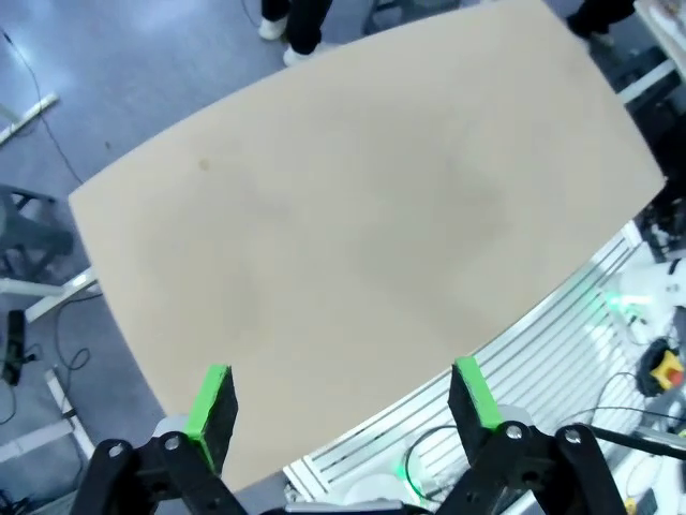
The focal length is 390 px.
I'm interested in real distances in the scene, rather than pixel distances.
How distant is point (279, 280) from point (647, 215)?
84.65 inches

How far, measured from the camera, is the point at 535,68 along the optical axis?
718 mm

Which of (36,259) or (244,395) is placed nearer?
(244,395)

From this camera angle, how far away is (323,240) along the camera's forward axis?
2.038 feet

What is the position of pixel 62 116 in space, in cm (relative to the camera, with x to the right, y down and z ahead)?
(-140.2, -74.4, 149.6)

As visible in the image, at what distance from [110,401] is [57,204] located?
0.921 metres

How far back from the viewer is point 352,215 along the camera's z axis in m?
0.631

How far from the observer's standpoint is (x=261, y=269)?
0.606m

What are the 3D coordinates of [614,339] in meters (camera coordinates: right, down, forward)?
(0.692, 0.190, 0.800)

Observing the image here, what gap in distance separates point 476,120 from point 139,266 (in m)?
0.661

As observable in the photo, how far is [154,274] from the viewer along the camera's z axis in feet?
1.929

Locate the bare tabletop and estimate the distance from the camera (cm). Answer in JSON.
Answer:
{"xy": [364, 215], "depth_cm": 63.3}

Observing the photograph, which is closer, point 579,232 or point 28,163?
point 579,232

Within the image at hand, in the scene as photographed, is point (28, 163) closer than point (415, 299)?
No

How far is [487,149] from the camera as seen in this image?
0.672 meters

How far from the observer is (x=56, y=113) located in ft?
4.908

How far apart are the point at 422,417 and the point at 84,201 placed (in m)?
0.771

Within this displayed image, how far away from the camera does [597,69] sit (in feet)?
2.452
